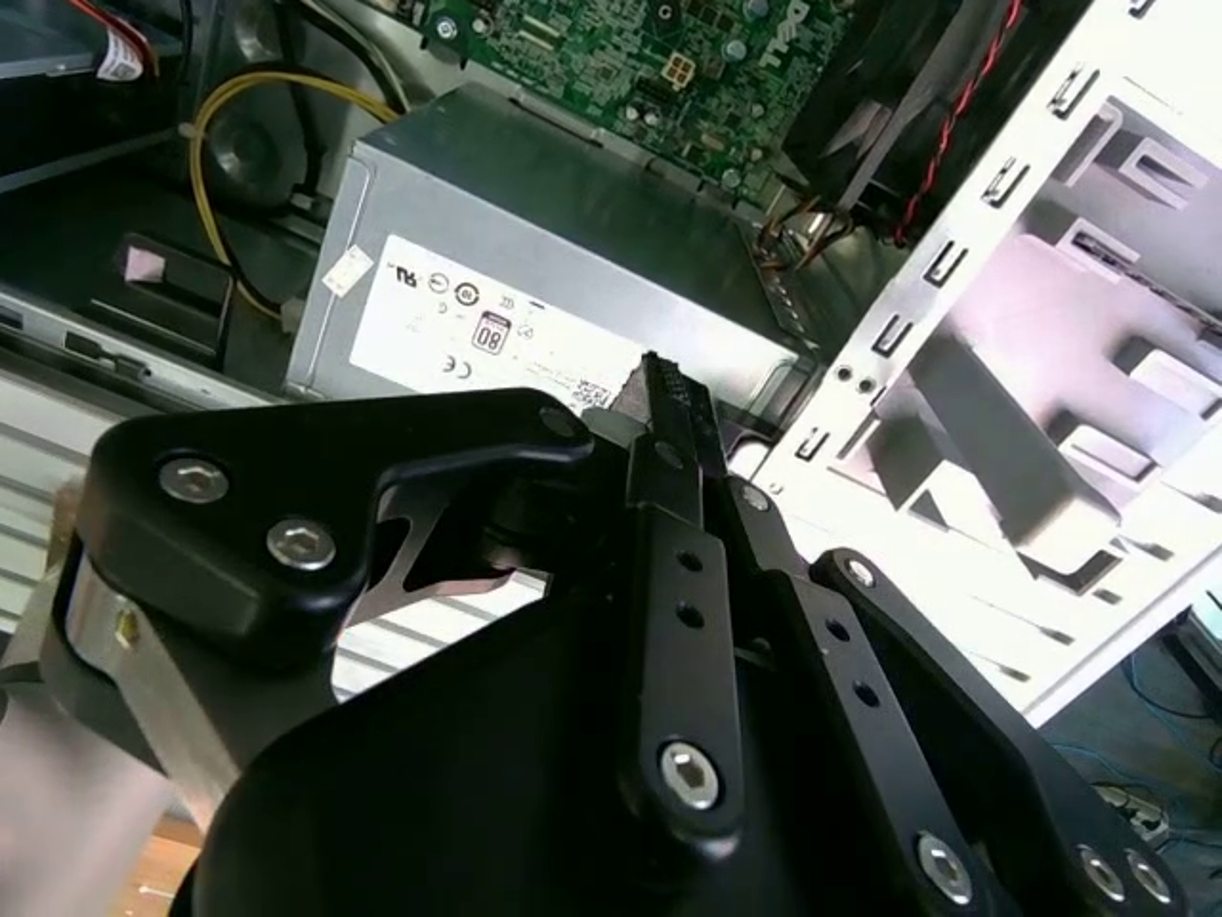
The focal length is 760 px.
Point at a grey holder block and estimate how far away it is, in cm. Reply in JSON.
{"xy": [1058, 520], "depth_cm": 25.8}
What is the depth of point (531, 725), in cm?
7.3
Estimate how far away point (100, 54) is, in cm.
25.6
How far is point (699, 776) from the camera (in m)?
0.066
